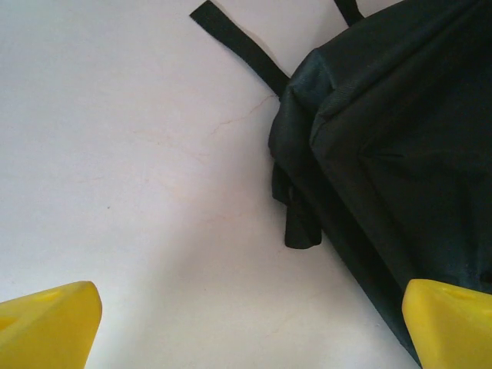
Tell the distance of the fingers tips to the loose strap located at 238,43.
22.0 centimeters
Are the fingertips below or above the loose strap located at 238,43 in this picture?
below
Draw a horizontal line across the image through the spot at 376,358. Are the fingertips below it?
no
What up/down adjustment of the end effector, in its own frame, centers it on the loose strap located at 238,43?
up: 6.9 centimeters
